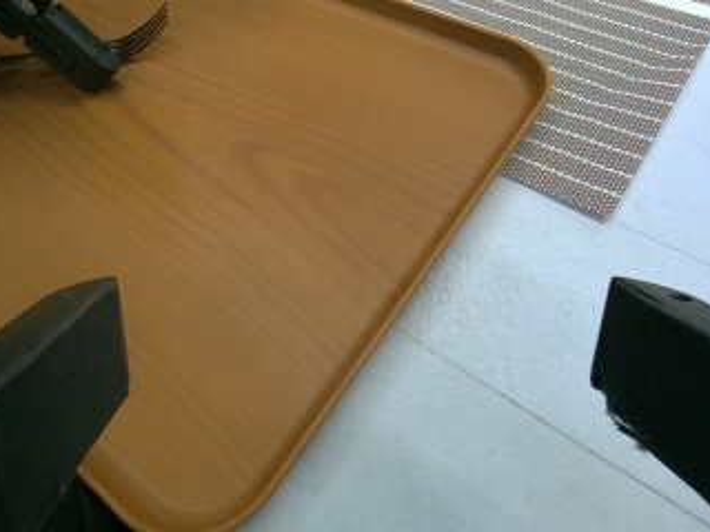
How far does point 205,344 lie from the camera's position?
184mm

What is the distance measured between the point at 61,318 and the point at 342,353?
0.398 feet

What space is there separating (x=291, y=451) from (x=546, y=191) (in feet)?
0.504

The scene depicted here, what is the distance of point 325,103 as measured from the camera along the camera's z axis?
24.4 cm

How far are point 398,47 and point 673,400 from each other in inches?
9.09

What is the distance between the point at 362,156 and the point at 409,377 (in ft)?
0.344

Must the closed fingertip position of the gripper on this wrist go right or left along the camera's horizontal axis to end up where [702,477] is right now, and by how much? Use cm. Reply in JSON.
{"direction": "right", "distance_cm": 5.3}

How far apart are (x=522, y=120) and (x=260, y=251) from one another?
13.7 cm

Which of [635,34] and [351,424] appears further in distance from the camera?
[635,34]

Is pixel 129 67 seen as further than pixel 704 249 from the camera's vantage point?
Yes

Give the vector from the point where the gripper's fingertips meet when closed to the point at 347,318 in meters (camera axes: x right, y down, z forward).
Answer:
(-0.003, 0.014, 0.075)

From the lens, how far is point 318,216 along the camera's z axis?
8.33 inches

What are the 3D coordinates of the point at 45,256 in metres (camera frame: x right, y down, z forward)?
(-0.139, -0.005, 0.205)

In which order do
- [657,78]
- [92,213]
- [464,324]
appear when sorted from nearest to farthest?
[464,324]
[92,213]
[657,78]

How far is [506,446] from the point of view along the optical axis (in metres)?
0.170

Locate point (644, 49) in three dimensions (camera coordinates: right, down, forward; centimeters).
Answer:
(14.9, -11.2, 26.1)

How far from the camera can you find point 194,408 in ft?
0.564

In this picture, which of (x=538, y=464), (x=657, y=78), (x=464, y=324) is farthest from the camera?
(x=657, y=78)

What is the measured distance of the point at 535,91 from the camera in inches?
9.43

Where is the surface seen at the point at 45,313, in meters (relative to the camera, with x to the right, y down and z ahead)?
(-0.049, 0.008, 0.072)

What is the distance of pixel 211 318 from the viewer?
18.9 cm

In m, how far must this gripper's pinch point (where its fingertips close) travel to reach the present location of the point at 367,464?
0.083

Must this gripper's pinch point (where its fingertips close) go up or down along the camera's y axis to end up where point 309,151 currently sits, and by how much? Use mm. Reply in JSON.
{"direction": "up", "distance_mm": 61}

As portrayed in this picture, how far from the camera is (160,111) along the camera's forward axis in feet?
0.806

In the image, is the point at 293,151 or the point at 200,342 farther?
the point at 293,151

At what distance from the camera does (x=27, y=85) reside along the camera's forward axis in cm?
25.9

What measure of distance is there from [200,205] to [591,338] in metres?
0.170
